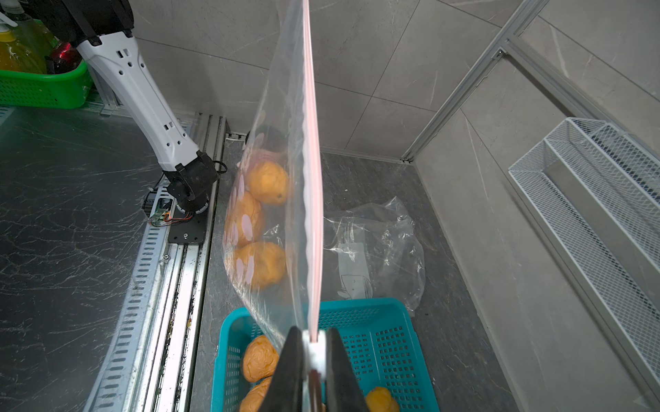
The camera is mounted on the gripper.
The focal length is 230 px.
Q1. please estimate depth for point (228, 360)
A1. 35.0cm.

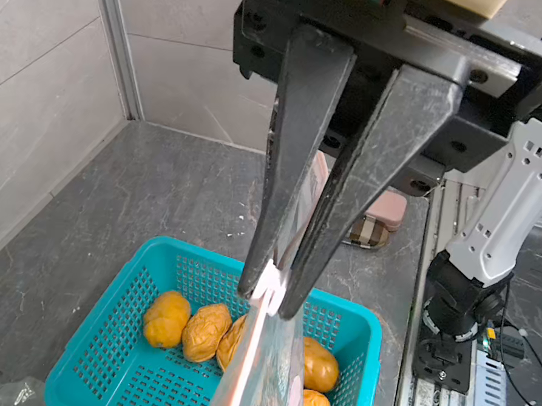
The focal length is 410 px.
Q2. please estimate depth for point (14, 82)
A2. 69.4cm.

